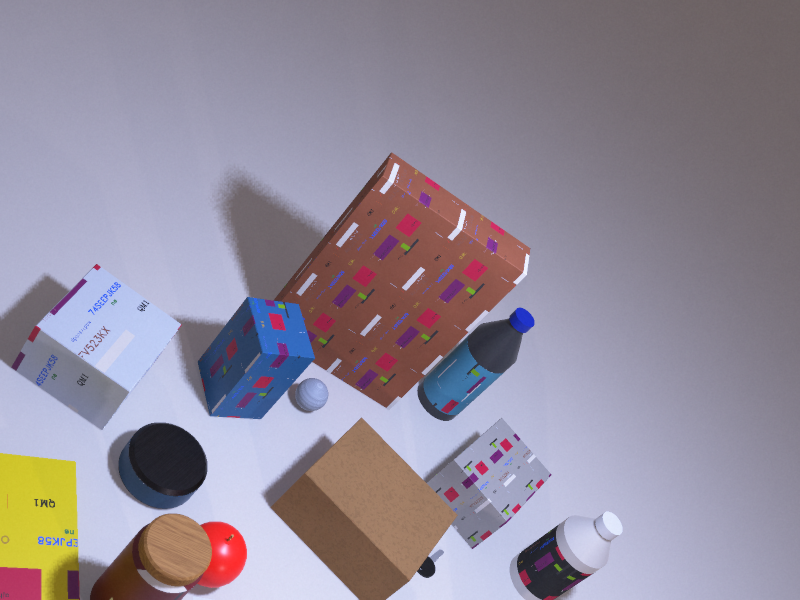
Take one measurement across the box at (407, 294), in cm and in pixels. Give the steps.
True size ≈ 20.4 cm
Endpoints: (328, 231), (462, 337)
Size in pixels = √((462 - 328)² + (337 - 231)²) = 171 px
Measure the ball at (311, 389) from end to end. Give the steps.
True size ≈ 3.8 cm
Endpoints: (311, 378), (311, 410)
Size in pixels = 410 - 378 = 32 px
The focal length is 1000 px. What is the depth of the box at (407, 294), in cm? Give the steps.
Depth = focal length · true size / size in pixels = 1000 · 20.4 / 171 = 119.3 cm
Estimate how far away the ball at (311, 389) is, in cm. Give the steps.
Depth = focal length · true size / size in pixels = 1000 · 3.8 / 32 = 118.8 cm
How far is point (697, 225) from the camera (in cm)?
225.3
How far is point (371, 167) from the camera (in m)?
1.628
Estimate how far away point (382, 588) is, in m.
1.055
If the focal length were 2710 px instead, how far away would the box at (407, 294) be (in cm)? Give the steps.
Depth = focal length · true size / size in pixels = 2710 · 20.4 / 171 = 323.3 cm
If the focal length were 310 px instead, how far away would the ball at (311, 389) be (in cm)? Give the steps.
Depth = focal length · true size / size in pixels = 310 · 3.8 / 32 = 36.8 cm
